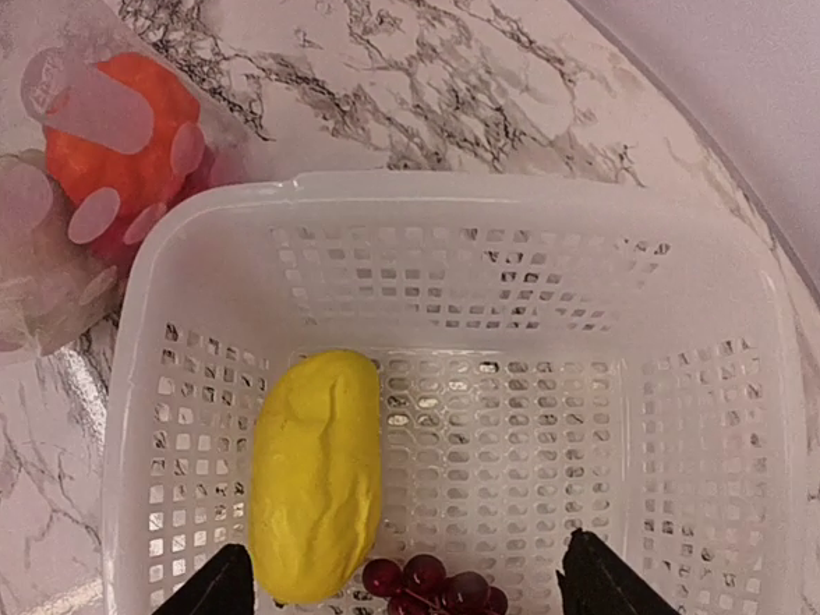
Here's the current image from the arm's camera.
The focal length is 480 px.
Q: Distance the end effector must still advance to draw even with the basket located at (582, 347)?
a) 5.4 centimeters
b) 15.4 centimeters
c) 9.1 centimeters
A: b
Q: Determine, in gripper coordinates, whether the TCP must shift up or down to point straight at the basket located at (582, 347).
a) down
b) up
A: a
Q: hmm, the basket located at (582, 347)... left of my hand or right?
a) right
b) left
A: a
